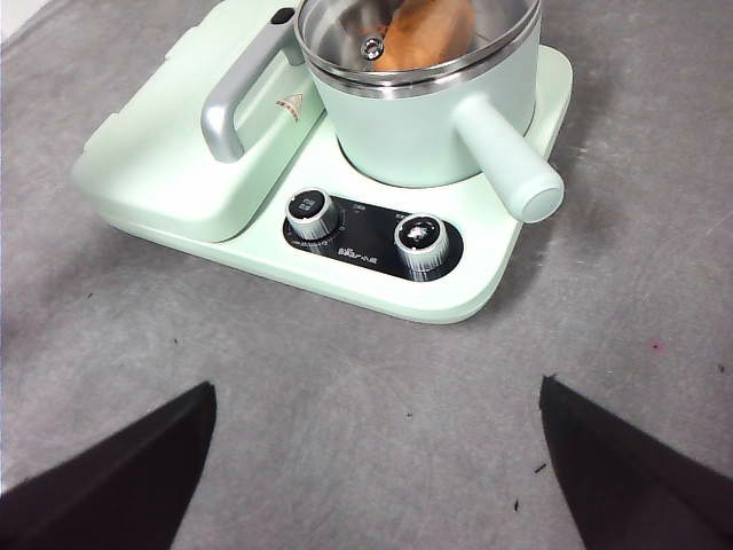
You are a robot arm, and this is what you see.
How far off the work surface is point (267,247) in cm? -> roughly 5.5 centimetres
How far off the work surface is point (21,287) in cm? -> roughly 0.0 centimetres
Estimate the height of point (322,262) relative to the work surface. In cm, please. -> roughly 5.5 centimetres
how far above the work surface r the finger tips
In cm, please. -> roughly 21.7 centimetres
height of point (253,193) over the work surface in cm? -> roughly 7.1 centimetres
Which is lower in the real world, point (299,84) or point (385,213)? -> point (385,213)
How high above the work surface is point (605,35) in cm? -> roughly 0.0 centimetres
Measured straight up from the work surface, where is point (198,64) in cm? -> roughly 8.8 centimetres
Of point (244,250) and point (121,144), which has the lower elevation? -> point (244,250)
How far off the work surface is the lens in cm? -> roughly 33.4 centimetres
